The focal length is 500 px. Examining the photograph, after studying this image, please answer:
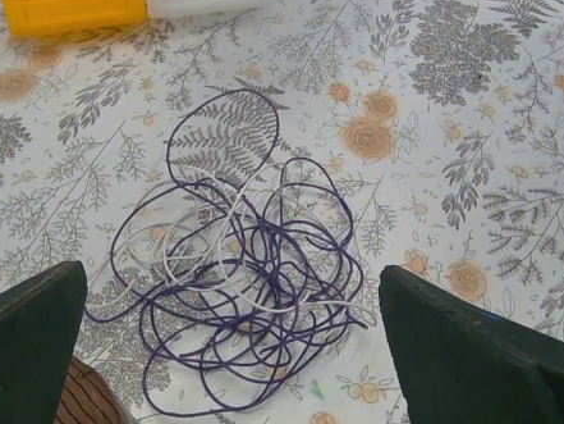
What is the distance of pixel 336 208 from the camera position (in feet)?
1.309

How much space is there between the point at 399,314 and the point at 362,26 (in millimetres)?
436

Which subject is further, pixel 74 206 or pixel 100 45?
pixel 100 45

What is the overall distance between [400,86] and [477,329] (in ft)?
1.342

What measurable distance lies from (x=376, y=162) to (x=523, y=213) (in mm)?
123

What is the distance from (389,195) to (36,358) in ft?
1.103

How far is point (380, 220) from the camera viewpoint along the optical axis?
39.8 cm

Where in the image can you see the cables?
[246, 249]

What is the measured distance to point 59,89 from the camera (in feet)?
1.401

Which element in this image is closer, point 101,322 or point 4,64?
point 101,322

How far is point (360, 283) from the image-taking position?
367mm

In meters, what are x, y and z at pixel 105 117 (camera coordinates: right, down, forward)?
(-0.151, -0.081, 0.417)

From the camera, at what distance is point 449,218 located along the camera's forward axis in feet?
1.335

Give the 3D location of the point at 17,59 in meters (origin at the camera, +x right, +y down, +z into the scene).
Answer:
(-0.243, -0.140, 0.439)

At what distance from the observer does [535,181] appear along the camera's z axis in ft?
1.432

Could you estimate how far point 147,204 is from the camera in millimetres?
380

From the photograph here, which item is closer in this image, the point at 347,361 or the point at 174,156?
the point at 347,361

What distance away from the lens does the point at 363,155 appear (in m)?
0.429
